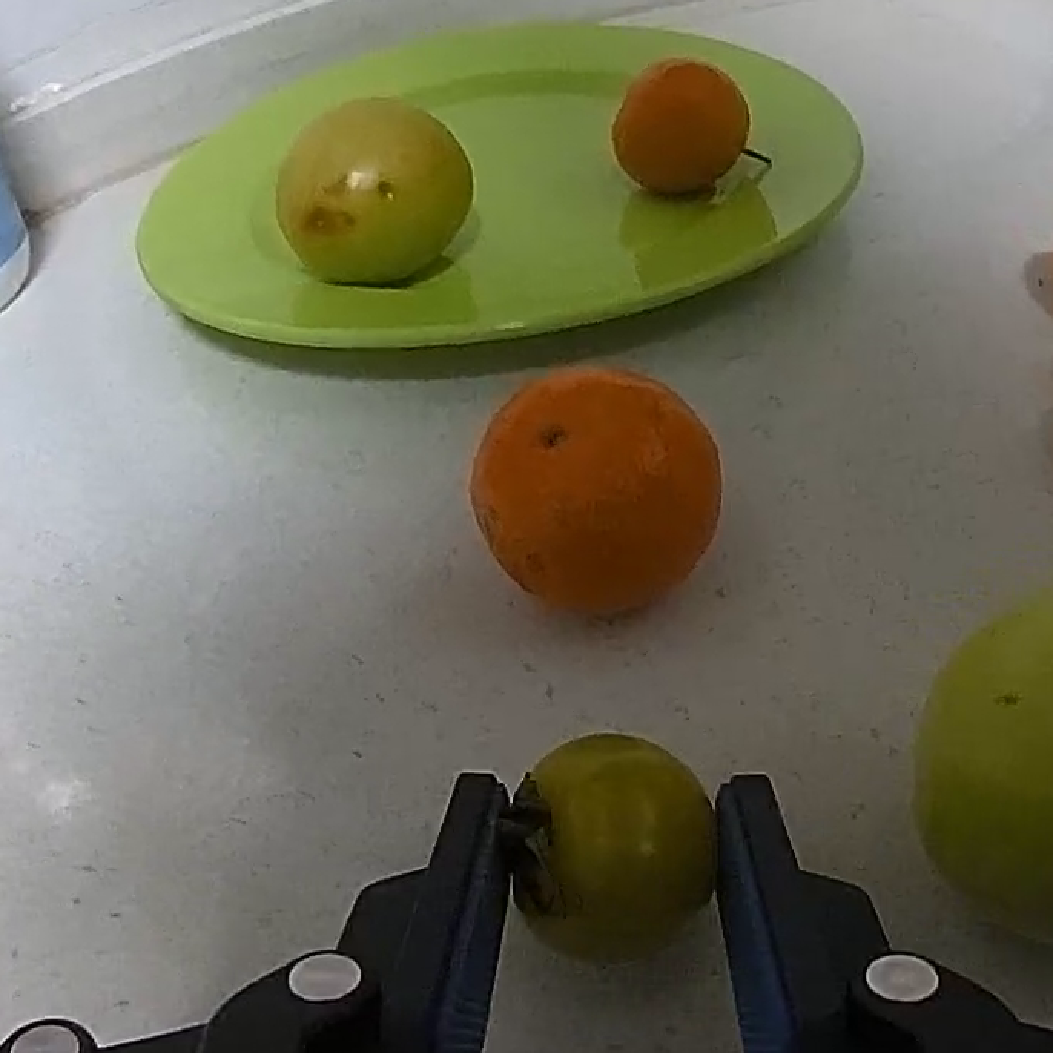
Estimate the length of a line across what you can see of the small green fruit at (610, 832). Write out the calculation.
Actual size ≈ 2.9 cm
Edge pixels: (596, 733), (628, 958)
Apparent size = √((628 − 596)² + (958 − 733)²) = 227 px
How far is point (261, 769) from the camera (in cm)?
14.8
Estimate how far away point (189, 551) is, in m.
0.183
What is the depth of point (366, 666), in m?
0.162
